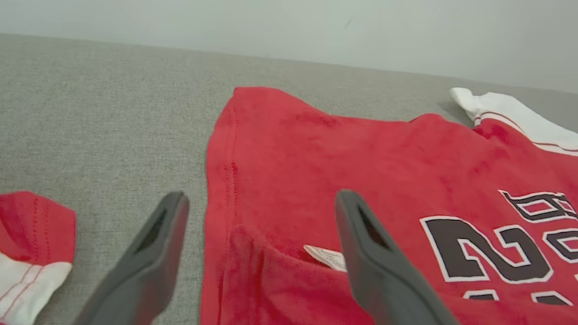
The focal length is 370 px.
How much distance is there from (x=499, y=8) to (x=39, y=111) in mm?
710

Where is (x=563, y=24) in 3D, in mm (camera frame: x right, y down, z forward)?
(506, -256, 710)

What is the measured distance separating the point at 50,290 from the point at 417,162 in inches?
9.67

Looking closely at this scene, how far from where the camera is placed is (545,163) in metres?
0.325

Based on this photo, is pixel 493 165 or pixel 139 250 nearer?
pixel 139 250

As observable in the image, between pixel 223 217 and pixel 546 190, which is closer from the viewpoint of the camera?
pixel 223 217

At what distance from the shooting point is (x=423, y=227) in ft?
0.777

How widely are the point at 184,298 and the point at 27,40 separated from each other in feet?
1.054

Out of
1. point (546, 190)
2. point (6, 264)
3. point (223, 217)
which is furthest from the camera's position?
point (546, 190)

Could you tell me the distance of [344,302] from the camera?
0.162 m

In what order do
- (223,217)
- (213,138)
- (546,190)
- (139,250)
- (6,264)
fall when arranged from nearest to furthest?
(139,250), (6,264), (223,217), (213,138), (546,190)

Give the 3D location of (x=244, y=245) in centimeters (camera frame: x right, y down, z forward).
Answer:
(-2.2, 4.1, 18.0)

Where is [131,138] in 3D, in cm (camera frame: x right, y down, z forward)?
(-10.4, -1.5, 23.5)

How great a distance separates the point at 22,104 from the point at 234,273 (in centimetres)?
19.7

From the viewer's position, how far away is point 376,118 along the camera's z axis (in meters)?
0.328

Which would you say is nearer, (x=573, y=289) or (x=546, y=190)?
(x=573, y=289)

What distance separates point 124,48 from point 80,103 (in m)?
0.124

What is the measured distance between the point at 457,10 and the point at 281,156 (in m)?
0.542

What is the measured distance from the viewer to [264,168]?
23.4 centimetres

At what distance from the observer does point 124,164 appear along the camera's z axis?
0.216 metres

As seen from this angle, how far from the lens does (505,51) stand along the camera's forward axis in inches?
28.25

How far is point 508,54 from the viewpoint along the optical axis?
72.5 centimetres

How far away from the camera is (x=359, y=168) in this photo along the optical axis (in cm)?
26.2
